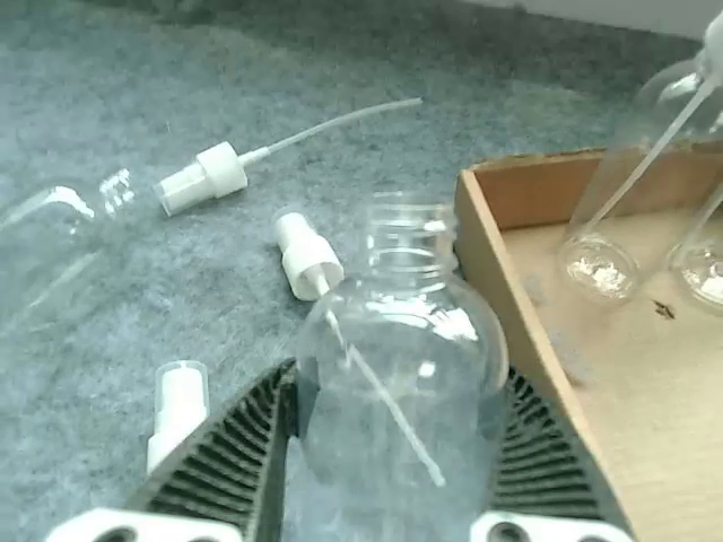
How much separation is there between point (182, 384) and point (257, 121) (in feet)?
0.57

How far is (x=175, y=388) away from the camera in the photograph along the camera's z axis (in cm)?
17.8

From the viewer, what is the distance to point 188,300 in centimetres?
22.2

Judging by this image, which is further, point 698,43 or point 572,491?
point 698,43

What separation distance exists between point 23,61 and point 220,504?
1.186 feet

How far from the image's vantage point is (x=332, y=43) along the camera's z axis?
35.2cm

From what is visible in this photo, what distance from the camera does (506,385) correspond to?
4.53 inches

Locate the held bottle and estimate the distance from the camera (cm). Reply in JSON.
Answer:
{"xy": [395, 328], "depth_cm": 10.7}

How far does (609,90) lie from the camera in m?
0.33

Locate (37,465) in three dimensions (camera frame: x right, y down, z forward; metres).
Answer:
(-0.118, 0.068, 0.178)

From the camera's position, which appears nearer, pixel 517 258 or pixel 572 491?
pixel 572 491

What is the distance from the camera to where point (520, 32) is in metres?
0.37

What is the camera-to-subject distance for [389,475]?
0.11 meters

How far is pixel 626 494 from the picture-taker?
17.9 centimetres

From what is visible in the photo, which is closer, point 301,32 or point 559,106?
point 559,106

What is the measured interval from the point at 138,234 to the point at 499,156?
19.4cm

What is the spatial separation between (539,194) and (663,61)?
0.20 metres

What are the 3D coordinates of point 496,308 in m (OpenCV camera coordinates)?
(0.047, 0.014, 0.197)
